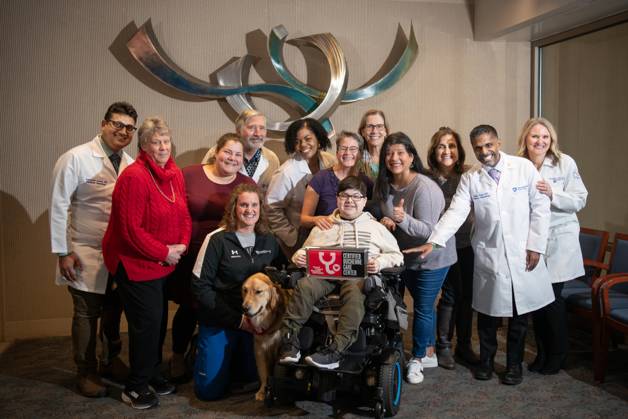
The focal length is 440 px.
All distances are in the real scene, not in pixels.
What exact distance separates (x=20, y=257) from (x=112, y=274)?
5.98 feet

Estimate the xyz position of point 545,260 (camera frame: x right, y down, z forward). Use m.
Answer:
(1.58, 0.35, 2.98)

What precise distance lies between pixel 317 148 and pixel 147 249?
4.73 feet

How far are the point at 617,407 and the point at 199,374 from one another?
2.44 m

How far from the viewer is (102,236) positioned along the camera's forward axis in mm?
2775

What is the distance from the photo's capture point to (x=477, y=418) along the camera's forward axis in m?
2.43

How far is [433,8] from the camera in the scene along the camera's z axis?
14.1 ft

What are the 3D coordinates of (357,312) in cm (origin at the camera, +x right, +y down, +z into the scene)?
(23, 54, 229)

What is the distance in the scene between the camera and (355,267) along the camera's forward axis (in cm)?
234

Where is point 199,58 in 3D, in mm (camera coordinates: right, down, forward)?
(-1022, -1344, 3912)

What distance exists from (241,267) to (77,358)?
3.97 ft

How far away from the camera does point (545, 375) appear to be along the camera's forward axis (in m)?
2.94

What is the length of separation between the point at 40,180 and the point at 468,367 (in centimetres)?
373

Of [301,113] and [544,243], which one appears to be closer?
[544,243]

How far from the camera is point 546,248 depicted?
2.99 meters

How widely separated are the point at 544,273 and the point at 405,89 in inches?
87.7

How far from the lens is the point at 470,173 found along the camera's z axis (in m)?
2.91

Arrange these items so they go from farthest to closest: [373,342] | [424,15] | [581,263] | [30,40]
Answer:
1. [424,15]
2. [30,40]
3. [581,263]
4. [373,342]

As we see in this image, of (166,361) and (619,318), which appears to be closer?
(619,318)

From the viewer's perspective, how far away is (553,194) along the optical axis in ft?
9.67

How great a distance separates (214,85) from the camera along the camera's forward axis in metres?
3.87

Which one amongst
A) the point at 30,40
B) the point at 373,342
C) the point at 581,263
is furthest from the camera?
the point at 30,40
